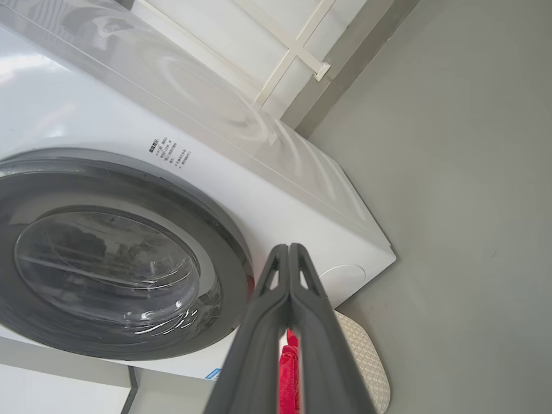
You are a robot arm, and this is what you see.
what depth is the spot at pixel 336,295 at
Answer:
0.584 meters
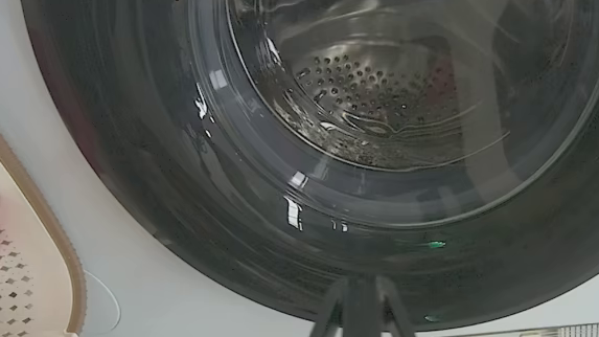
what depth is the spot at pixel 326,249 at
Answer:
0.474 meters
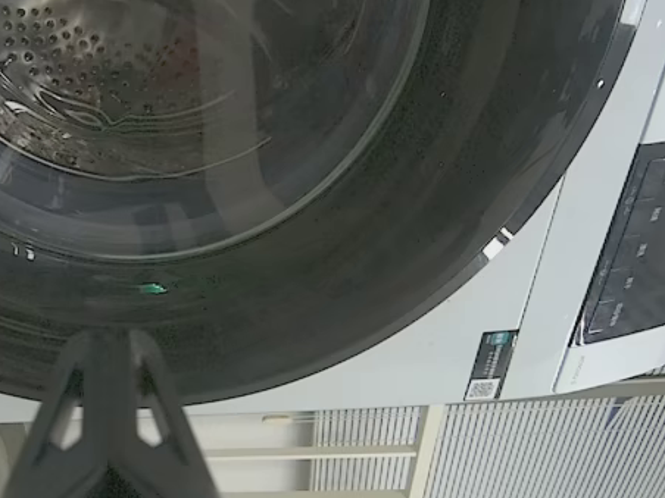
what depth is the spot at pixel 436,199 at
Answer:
0.440 meters
